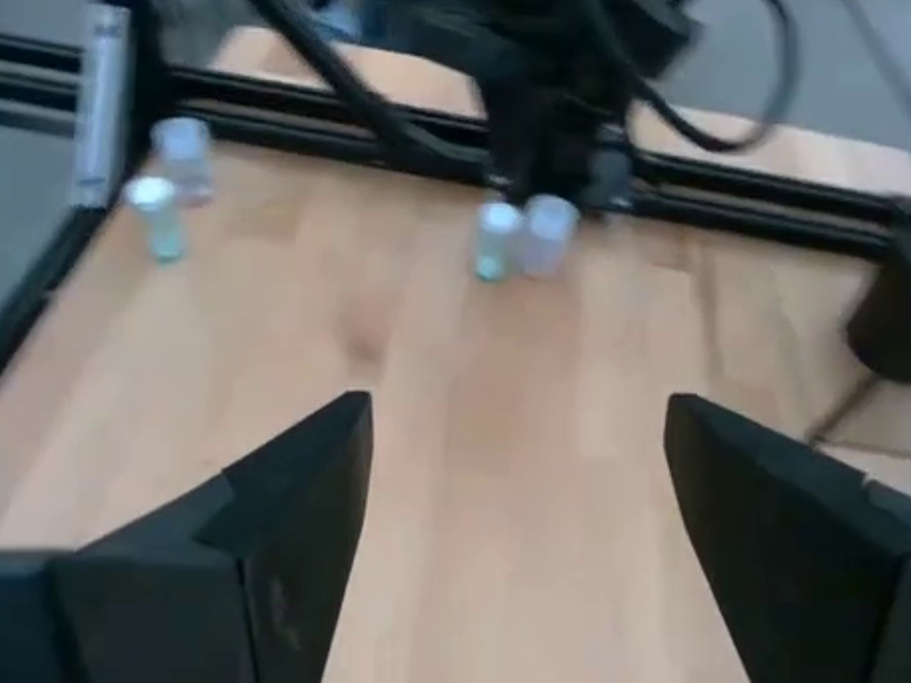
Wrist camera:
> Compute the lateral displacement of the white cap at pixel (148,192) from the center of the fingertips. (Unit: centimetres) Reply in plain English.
Measured left/right from the fingertips, the white cap at pixel (148,192) sits 22.4 centimetres left.
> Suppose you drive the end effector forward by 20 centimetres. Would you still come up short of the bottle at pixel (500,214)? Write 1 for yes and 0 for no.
1
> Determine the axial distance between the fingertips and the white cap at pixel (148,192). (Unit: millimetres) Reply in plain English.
The axial distance from the jaws to the white cap at pixel (148,192) is 355 millimetres.
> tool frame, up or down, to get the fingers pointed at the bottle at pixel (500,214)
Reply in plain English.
In the gripper's frame, the vertical direction toward the bottle at pixel (500,214) is down.
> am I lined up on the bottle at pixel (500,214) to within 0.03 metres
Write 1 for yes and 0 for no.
0
